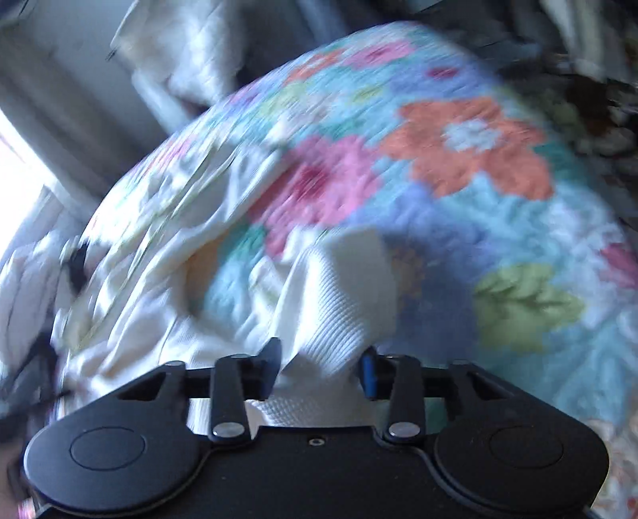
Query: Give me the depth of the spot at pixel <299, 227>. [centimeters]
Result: Depth: 29.0cm.
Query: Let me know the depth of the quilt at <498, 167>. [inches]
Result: Estimated at 8.1in.
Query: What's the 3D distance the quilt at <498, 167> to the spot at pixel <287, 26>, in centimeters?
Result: ~106.8cm
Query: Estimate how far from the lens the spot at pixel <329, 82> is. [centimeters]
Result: About 45.6cm from the camera.
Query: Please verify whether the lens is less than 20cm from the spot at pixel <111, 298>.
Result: No.
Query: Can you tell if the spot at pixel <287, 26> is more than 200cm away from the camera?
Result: No.
